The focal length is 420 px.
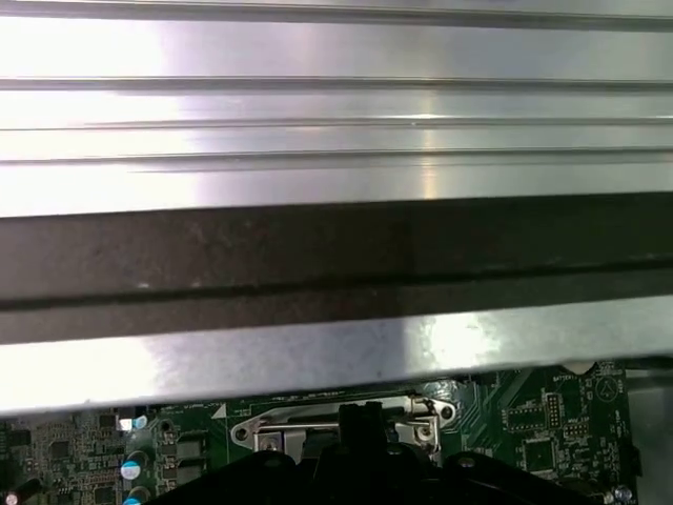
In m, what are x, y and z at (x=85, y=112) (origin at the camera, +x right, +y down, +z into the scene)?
(-0.123, -0.071, 0.203)

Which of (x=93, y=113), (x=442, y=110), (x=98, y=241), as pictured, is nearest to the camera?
(x=98, y=241)

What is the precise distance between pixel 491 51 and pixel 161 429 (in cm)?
25.5

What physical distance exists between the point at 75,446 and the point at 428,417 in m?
0.153

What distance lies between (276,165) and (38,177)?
0.115m

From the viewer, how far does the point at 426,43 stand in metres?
0.227

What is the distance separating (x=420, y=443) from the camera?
18.6 centimetres

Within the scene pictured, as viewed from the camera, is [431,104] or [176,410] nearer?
[176,410]

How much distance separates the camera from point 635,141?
0.789ft

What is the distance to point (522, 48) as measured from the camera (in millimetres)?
233

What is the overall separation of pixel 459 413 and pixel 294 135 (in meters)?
0.159

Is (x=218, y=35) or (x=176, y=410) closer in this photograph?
(x=176, y=410)

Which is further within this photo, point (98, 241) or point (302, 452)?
point (302, 452)

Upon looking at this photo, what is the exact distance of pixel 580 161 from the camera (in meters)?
0.236

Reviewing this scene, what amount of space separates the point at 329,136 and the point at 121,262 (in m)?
0.191

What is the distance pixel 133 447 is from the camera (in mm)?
177

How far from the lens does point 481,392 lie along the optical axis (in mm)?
198

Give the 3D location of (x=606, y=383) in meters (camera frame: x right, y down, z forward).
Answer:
(0.136, 0.063, 0.207)

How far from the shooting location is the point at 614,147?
239 mm

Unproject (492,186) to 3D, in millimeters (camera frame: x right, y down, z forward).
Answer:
(87, -39, 229)

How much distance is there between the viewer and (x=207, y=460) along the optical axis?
0.593ft

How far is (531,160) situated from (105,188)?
226mm

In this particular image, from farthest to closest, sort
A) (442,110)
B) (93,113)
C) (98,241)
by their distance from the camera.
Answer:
1. (442,110)
2. (93,113)
3. (98,241)
